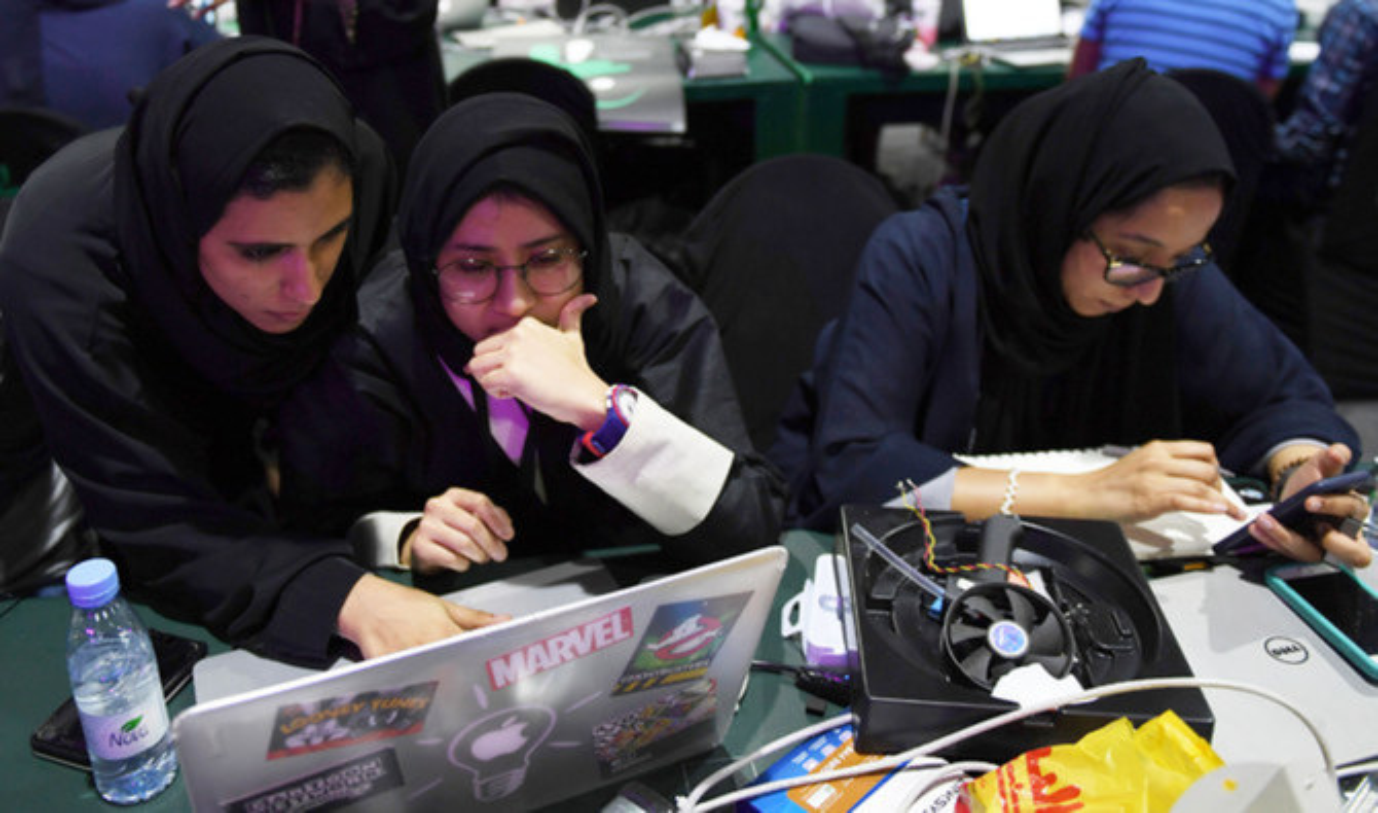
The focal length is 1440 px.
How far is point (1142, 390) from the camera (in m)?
1.573
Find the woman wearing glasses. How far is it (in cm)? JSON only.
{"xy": [523, 373], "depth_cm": 121.0}
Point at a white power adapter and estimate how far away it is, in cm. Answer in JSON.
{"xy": [819, 614], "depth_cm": 117.2}
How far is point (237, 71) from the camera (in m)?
1.197
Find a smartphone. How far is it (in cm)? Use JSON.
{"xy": [68, 723], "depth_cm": 108.8}
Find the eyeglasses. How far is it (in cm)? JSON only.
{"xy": [533, 274], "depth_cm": 125.6}
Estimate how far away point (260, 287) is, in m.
1.201
